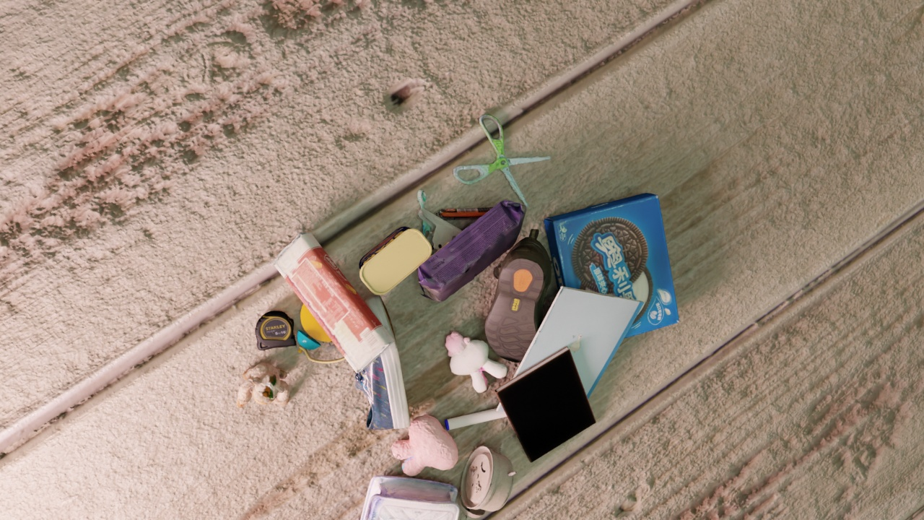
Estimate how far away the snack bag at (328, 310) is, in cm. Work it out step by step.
Opposite edges: (286, 245), (376, 357)
Actual size ≈ 22.0 cm
Size in pixels = √((376 − 286)² + (357 − 245)²) = 144 px
Focal length ≈ 660 px
Depth = focal length × actual size ÷ size in pixels = 660 × 22.0 ÷ 144 = 100.8 cm
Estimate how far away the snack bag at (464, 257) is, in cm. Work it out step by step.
Opposite edges: (422, 290), (524, 209)
Actual size ≈ 20.8 cm
Size in pixels = √((524 − 422)² + (290 − 209)²) = 130 px
Depth = focal length × actual size ÷ size in pixels = 660 × 20.8 ÷ 130 = 105.6 cm
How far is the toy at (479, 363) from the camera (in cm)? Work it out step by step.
Opposite edges: (445, 338), (487, 388)
Actual size ≈ 11.2 cm
Size in pixels = √((487 − 445)² + (388 − 338)²) = 65 px
Depth = focal length × actual size ÷ size in pixels = 660 × 11.2 ÷ 65 = 113.7 cm
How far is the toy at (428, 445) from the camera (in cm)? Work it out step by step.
Opposite edges: (390, 448), (457, 448)
Actual size ≈ 11.4 cm
Size in pixels = 457 − 390 = 67 px
Depth = focal length × actual size ÷ size in pixels = 660 × 11.4 ÷ 67 = 112.3 cm
